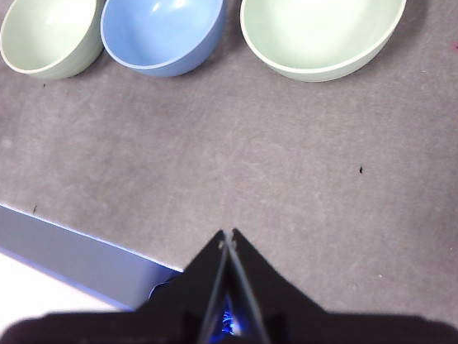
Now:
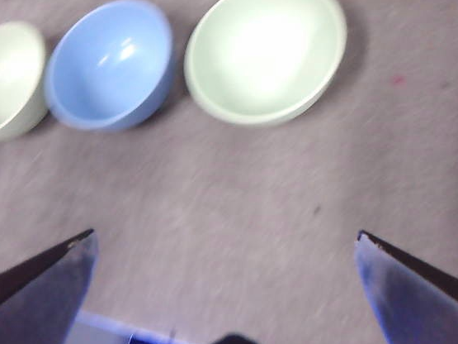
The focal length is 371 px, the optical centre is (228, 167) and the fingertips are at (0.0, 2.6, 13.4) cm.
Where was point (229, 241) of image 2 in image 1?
[268, 192]
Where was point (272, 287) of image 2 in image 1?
[308, 238]
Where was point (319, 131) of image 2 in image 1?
[371, 92]
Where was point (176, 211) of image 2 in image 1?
[217, 159]
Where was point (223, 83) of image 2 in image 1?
[273, 37]
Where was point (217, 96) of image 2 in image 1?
[266, 49]
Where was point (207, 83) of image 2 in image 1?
[258, 36]
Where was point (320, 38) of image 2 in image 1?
out of view
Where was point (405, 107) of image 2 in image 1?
out of view
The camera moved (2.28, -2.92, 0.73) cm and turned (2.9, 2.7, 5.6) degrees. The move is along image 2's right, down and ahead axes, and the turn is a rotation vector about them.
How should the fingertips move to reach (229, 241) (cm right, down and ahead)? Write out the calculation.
In image 1: (268, 192)
Lens distortion: small
With the camera's turn undone = (268, 192) rotated by (-2.9, -2.7, -5.6) degrees = (254, 208)
Disparity in y = 208 - 241 = -33 px
Pixels from centre = 208 - 167 = 41 px
Depth = (focal length * move down - pixels from centre * move ahead) / disparity = (371 * (-2.92) - 41 * 0.73) / (-33) = (-1083.32 - 29.93) / (-33) = -1113.25 / (-33) = 33.7 cm
Right of the camera = (x - centre x) * depth / focal length = (229 - 228) * 33.7 / 371 = 0.1 cm
Down from the camera = (y - centre y) * depth / focal length = (241 - 167) * 33.7 / 371 = 6.7 cm
Offset = (right, down, depth) - fingertips = (0.1, 6.7, 33.7) - (0.0, 2.6, 13.4) = (0.1, 4.1, 20.3) cm
Between the fingers? no
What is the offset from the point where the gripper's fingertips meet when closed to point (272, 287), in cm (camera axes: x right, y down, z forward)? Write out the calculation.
In image 1: (308, 238)
Lens distortion: small
With the camera's turn undone = (308, 238) rotated by (-2.9, -2.7, -5.6) degrees = (298, 250)
Disparity in y = 250 - 287 = -37 px
Pixels from centre = 250 - 167 = 83 px
Depth = (focal length * move down - pixels from centre * move ahead) / disparity = (371 * (-2.92) - 83 * 0.73) / (-37) = (-1083.32 - 60.59) / (-37) = -1143.91 / (-37) = 30.9 cm
Right of the camera = (x - centre x) * depth / focal length = (272 - 228) * 30.9 / 371 = 3.7 cm
Down from the camera = (y - centre y) * depth / focal length = (287 - 167) * 30.9 / 371 = 10.0 cm
Offset = (right, down, depth) - fingertips = (3.7, 10.0, 30.9) - (0.0, 2.6, 13.4) = (3.7, 7.4, 17.5) cm
Between the fingers? no
